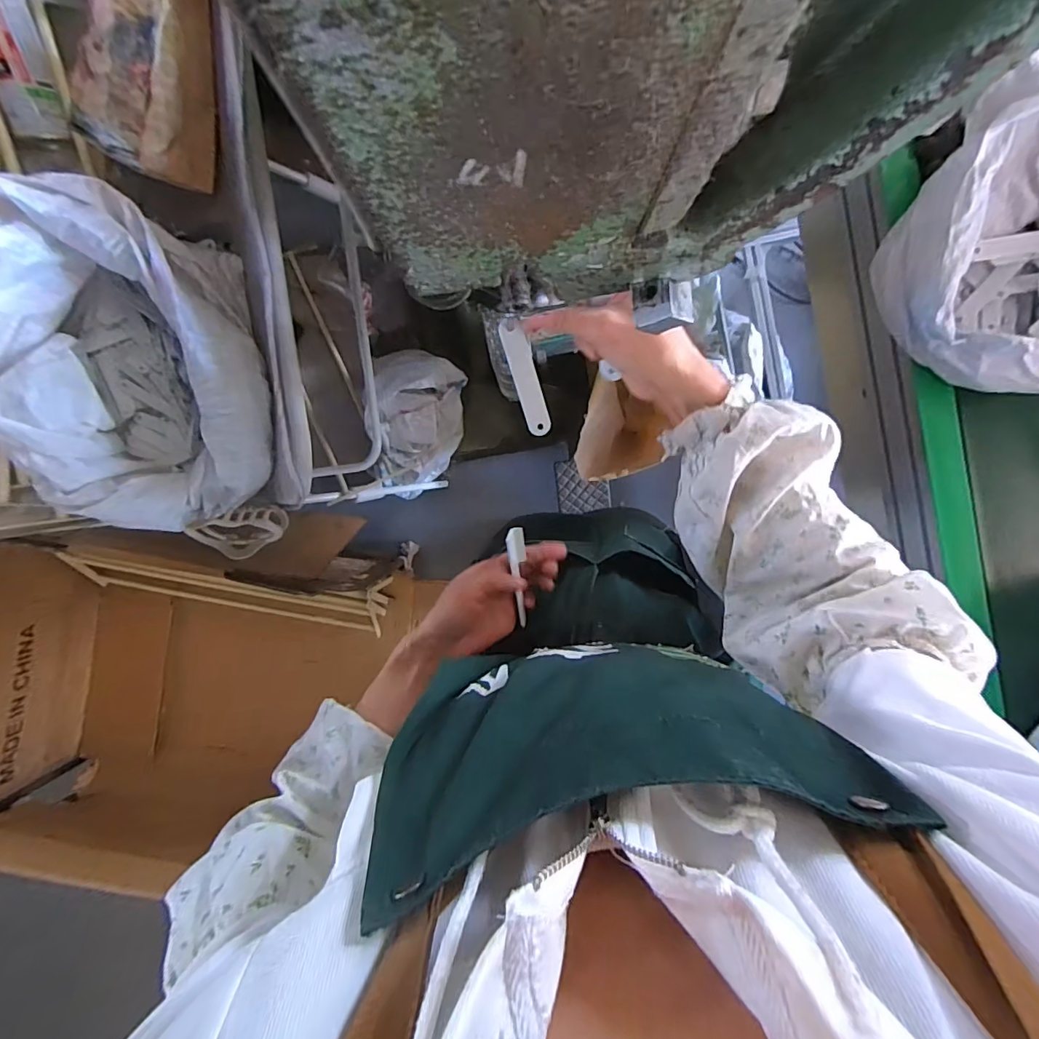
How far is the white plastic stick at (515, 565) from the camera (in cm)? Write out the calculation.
Opposite edges: (514, 527), (523, 627)
True span ≈ 9.3 cm
Apparent span = √((523 − 514)² + (627 − 527)²) = 100 px
Focal length ≈ 490 px
Depth = focal length × true span / apparent span = 490 × 9.3 / 100 = 45.6 cm
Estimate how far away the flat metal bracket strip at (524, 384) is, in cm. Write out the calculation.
Opposite edges: (508, 316), (543, 436)
True span ≈ 9.5 cm
Apparent span = √((543 − 508)² + (436 − 316)²) = 125 px
Depth = focal length × true span / apparent span = 490 × 9.5 / 125 = 37.2 cm
